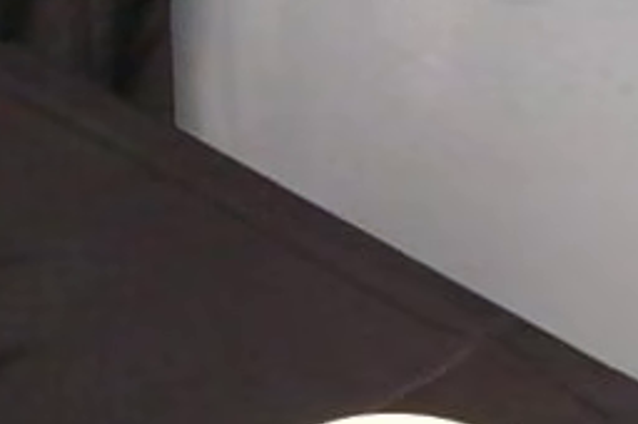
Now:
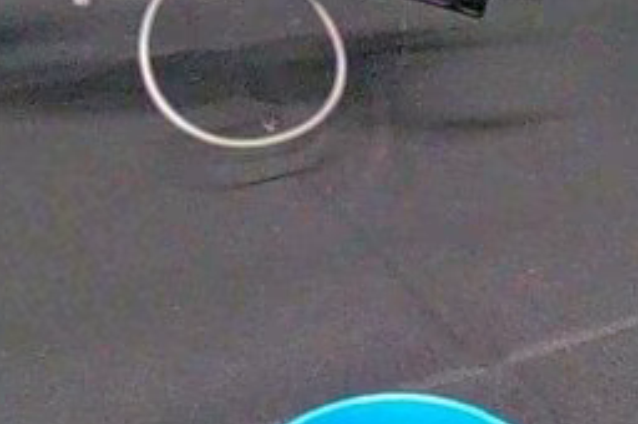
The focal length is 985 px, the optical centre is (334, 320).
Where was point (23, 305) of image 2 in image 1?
out of view
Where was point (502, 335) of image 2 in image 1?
out of view
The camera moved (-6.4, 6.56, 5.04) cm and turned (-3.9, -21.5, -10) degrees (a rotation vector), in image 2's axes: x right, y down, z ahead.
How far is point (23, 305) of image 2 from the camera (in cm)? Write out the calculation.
In image 1: out of view, so can't triangulate
Depth by eye: about 34.4 cm
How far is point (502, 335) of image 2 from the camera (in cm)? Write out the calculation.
In image 1: out of view, so can't triangulate
Depth by eye: about 32.8 cm
